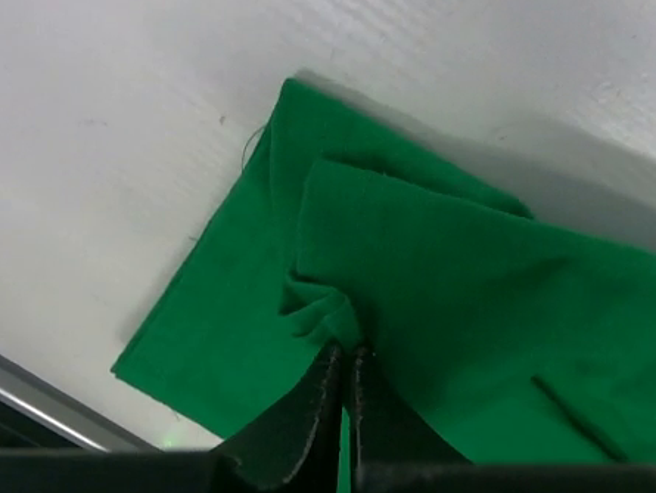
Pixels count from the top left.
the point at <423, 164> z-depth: 15 centimetres
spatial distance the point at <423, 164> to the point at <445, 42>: 3 centimetres
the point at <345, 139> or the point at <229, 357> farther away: the point at <229, 357>
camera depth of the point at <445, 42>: 14 centimetres
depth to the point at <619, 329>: 15 centimetres
